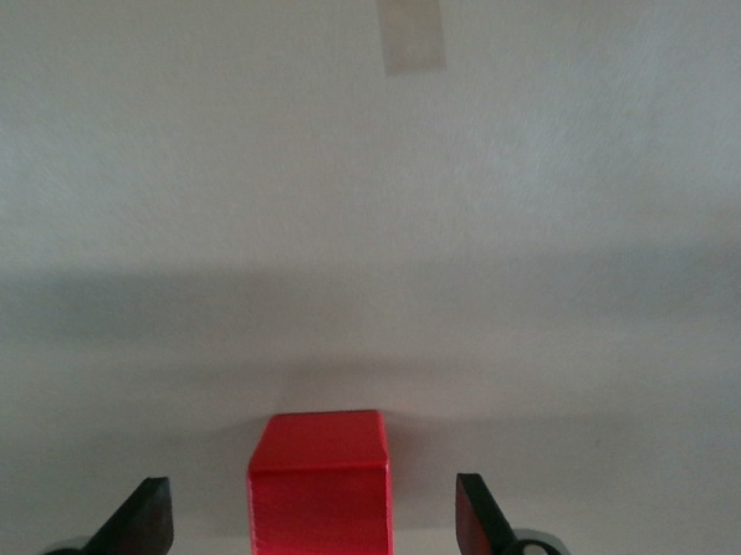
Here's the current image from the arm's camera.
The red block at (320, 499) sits 0.005 m from the gripper's fingertips.
